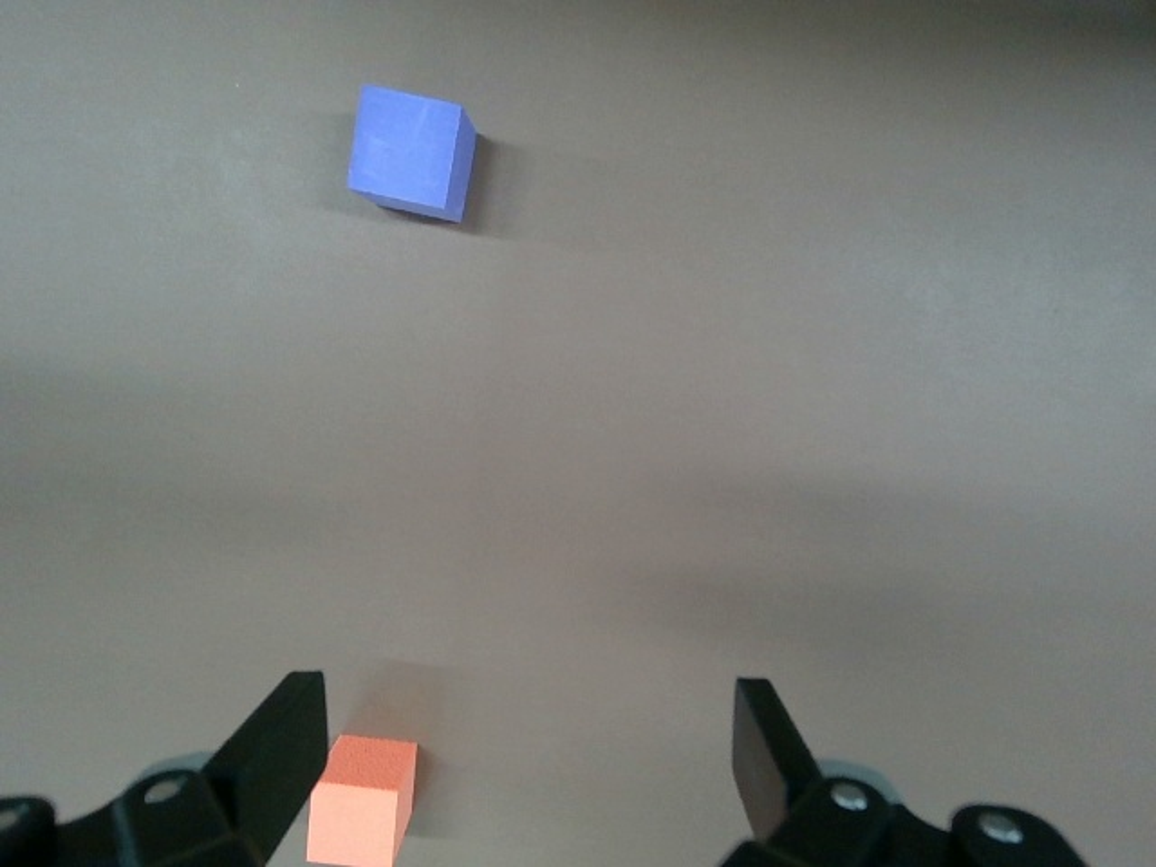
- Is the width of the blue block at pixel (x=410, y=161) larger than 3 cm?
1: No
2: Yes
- 2
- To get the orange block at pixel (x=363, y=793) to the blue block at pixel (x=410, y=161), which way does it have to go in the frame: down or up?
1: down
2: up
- 2
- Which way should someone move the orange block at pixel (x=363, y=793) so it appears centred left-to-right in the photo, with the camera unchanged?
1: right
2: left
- 1
